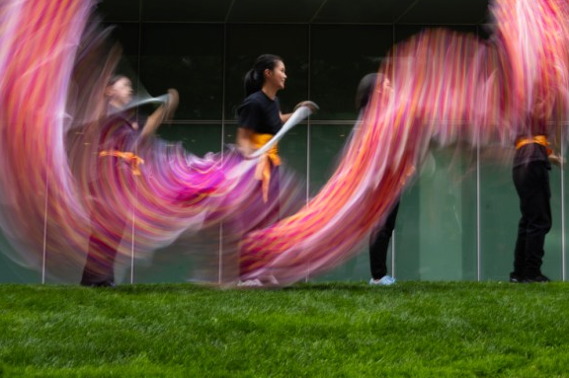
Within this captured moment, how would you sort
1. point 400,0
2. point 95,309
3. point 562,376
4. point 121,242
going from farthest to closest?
1. point 400,0
2. point 121,242
3. point 95,309
4. point 562,376

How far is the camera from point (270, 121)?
8471 millimetres

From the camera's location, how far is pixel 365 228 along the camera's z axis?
7.73 m

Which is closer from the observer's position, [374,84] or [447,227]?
[374,84]

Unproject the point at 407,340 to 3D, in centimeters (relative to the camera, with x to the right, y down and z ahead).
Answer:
(75, 93, 603)

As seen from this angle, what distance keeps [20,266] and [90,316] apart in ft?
29.2

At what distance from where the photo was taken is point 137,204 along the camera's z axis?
843cm

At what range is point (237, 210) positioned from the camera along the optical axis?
808 cm

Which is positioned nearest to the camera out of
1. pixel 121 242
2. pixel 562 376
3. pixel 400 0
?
pixel 562 376

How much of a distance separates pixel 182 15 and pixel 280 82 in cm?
687

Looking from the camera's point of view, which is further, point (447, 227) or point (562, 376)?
point (447, 227)

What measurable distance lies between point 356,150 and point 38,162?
2450mm

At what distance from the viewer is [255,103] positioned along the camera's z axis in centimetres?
839

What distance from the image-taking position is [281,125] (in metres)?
8.60

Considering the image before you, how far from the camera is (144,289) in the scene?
849 centimetres

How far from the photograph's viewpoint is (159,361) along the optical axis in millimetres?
5632

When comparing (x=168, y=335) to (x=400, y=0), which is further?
(x=400, y=0)

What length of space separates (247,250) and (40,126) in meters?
1.85

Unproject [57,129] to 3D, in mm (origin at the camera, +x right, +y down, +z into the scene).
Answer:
(-1728, -456, 7673)

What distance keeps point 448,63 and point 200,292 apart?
8.93 feet

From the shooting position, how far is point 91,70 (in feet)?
29.1

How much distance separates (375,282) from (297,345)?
13.5 feet

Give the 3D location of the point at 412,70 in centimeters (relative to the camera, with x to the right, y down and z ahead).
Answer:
(104, -96, 793)
